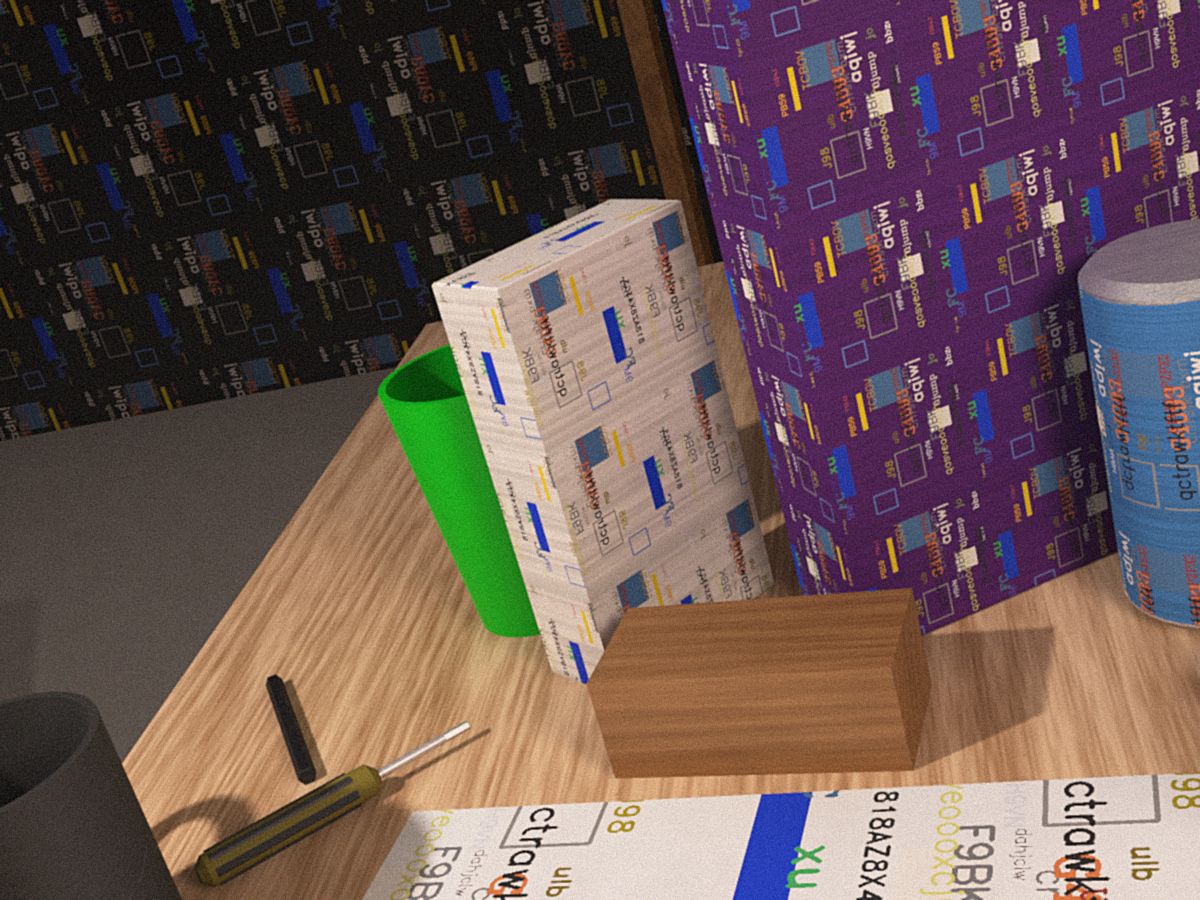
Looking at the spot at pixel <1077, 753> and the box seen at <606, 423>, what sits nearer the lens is the spot at pixel <1077, 753>.
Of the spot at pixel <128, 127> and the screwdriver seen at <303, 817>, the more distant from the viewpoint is the spot at pixel <128, 127>.
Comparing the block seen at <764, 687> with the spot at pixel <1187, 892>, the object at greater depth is the block seen at <764, 687>.
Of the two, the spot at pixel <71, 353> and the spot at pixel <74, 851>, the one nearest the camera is the spot at pixel <74, 851>.
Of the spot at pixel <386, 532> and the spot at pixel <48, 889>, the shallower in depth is the spot at pixel <48, 889>.
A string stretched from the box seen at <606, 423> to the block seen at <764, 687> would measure 11.4 cm.
